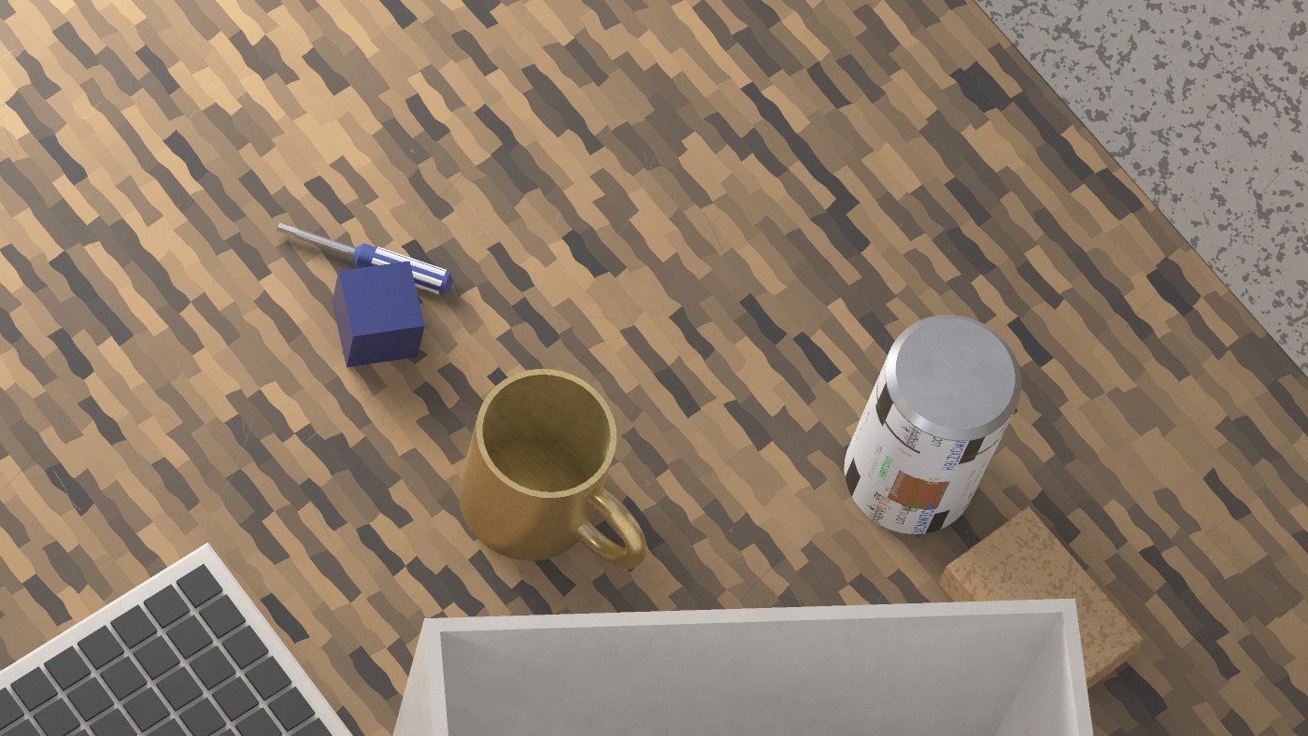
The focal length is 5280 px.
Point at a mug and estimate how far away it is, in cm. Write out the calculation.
Pixel: (545, 472)
Opposite edges: (549, 557), (564, 372)
Apparent size = √((564 − 549)² + (557 − 372)²) = 186 px
Physical size ≈ 9.5 cm
Depth = focal length × physical size / apparent size = 5280 × 9.5 / 186 = 269.7 cm
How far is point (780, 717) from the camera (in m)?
2.51
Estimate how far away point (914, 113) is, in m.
2.71
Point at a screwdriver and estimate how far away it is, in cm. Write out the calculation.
Pixel: (379, 257)
Opposite edges: (277, 226), (452, 285)
Apparent size = √((452 − 277)² + (285 − 226)²) = 185 px
Physical size ≈ 9.2 cm
Depth = focal length × physical size / apparent size = 5280 × 9.2 / 185 = 262.6 cm
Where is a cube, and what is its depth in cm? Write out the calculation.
Pixel: (377, 314)
Opposite edges: (371, 266), (385, 360)
Apparent size = √((385 − 371)² + (360 − 266)²) = 95 px
Physical size ≈ 4.8 cm
Depth = focal length × physical size / apparent size = 5280 × 4.8 / 95 = 266.8 cm
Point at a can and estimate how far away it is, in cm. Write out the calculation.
Pixel: (931, 424)
Opposite edges: (869, 398), (994, 451)
Apparent size = √((994 − 869)² + (451 − 398)²) = 136 px
Physical size ≈ 6.5 cm
Depth = focal length × physical size / apparent size = 5280 × 6.5 / 136 = 252.4 cm
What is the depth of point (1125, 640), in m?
2.58
